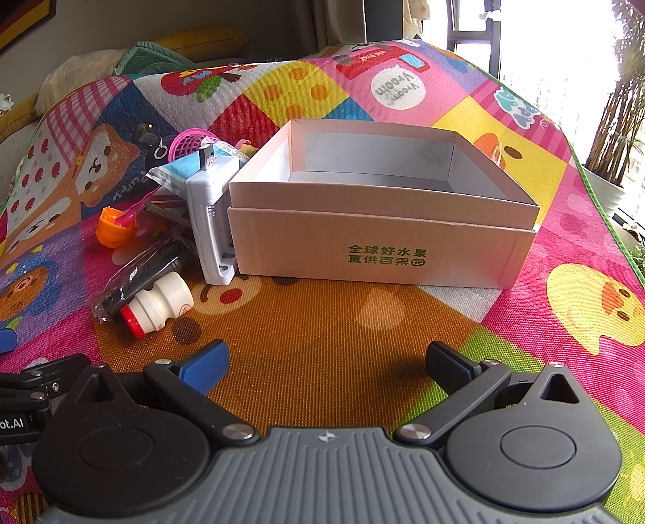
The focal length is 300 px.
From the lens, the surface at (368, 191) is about 155 millimeters away.
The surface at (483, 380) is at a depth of 73 millimeters.
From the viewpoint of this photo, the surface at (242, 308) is 180 millimeters away.
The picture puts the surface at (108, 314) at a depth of 151 millimeters.
